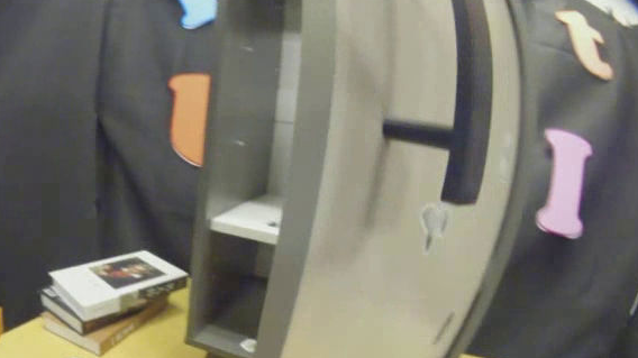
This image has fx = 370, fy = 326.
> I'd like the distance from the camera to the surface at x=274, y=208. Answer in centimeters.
57.7 cm.
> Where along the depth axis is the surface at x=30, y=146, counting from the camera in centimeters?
74.4 cm.
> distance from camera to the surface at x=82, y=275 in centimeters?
55.9 cm.
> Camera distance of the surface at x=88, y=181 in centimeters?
94.4 cm.
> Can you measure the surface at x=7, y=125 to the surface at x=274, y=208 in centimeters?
75.2 cm.
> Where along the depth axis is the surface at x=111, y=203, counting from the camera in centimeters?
102.3 cm.
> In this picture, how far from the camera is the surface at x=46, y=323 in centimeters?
48.6 cm.
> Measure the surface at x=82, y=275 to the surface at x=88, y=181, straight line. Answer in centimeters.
50.6 cm.
